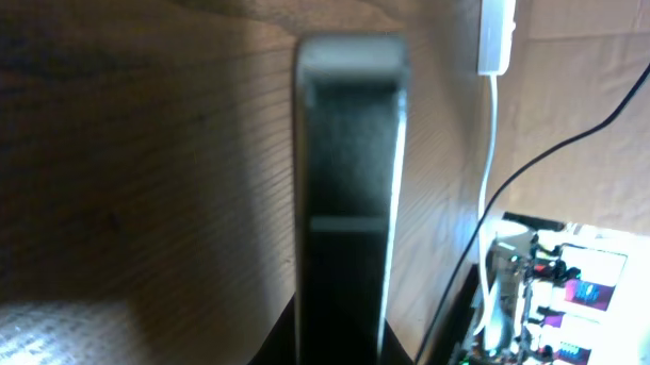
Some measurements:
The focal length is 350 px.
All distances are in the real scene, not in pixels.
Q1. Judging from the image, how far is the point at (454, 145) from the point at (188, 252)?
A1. ~316 millimeters

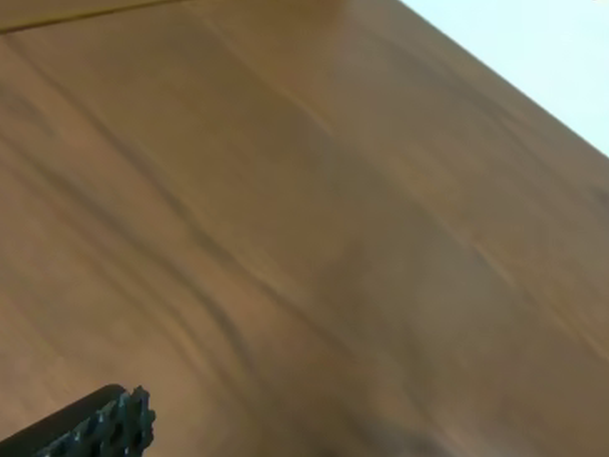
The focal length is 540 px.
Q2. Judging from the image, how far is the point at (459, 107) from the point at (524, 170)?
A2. ~122 millimeters

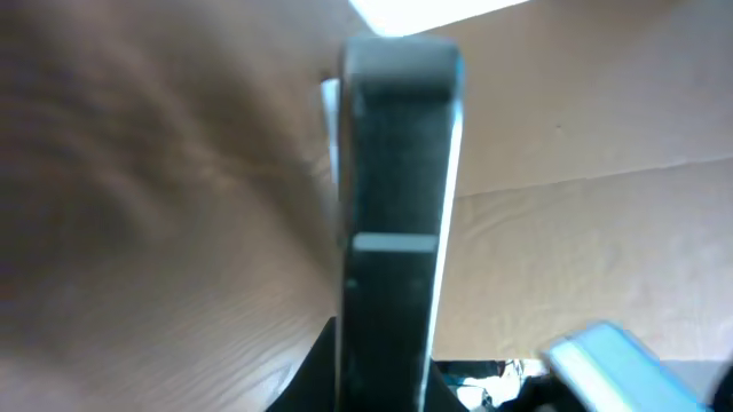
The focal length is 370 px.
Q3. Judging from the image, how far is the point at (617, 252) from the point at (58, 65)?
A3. ~943 millimeters

